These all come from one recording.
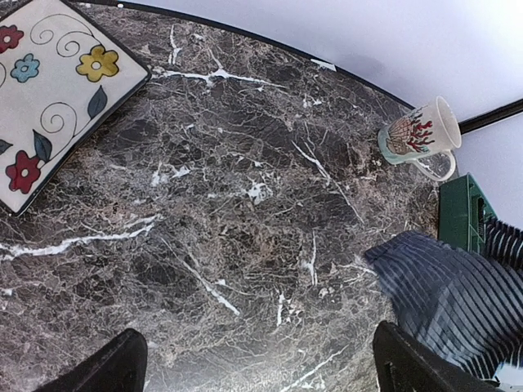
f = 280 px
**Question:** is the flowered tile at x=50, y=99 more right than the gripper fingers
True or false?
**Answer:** false

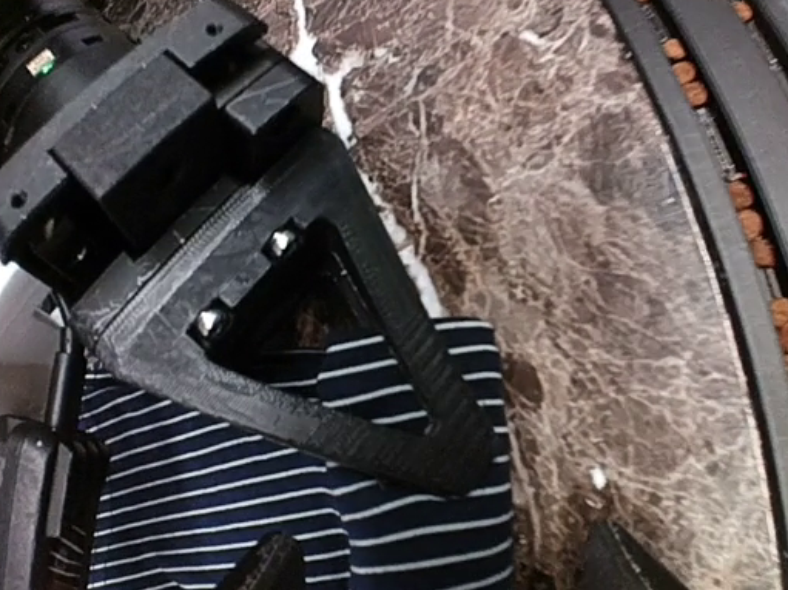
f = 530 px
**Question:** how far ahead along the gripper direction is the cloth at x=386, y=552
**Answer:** 0.6 centimetres

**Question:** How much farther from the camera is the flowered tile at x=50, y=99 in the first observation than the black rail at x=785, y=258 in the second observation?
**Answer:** 10.8 centimetres

